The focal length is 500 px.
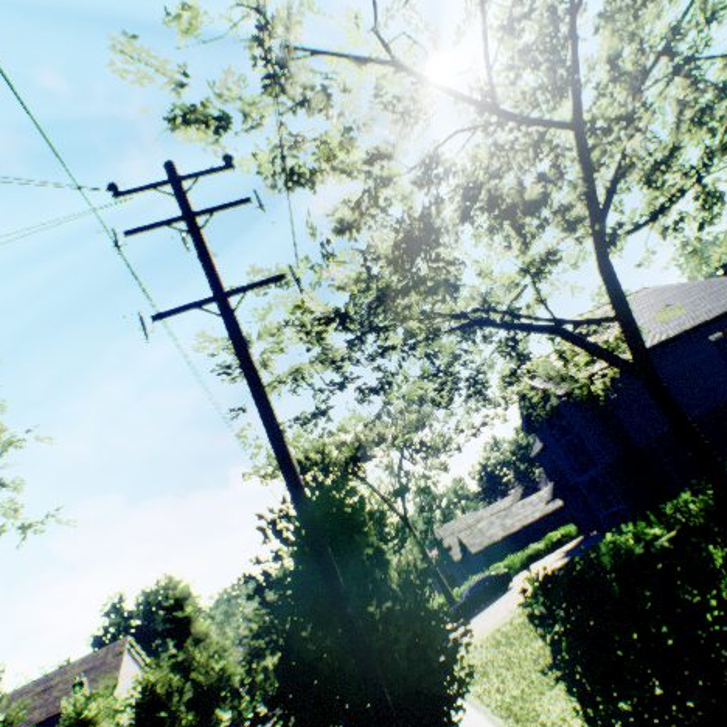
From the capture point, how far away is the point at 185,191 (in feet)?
29.0

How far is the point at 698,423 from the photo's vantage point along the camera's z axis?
19332mm

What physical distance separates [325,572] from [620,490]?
17.1 m

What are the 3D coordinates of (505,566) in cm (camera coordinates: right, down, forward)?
(1280, 1820, 4357)

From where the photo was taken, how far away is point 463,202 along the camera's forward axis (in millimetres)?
10810

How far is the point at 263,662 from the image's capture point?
26.7 ft

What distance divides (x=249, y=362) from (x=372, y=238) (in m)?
5.25

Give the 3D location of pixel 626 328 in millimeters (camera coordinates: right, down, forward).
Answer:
(6176, -817, 11089)

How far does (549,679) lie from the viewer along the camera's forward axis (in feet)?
45.2

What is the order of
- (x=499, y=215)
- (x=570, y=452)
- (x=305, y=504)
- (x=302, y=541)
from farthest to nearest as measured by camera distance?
(x=570, y=452), (x=499, y=215), (x=302, y=541), (x=305, y=504)

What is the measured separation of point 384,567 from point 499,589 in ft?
88.5

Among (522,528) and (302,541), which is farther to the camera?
(522,528)

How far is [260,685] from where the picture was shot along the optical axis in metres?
7.84

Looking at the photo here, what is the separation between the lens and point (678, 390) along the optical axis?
65.5 feet

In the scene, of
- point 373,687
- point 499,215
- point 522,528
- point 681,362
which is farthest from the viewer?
point 522,528

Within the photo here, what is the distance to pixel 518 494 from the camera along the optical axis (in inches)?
2761

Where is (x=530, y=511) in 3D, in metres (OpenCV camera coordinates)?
(17.18, 15.23, 49.55)

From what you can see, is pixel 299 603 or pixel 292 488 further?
pixel 299 603

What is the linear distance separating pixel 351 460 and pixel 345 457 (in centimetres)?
210

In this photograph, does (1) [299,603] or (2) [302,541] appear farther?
(2) [302,541]

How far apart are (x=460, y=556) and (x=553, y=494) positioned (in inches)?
930

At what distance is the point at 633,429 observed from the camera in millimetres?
19208

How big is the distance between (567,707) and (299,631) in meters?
7.82
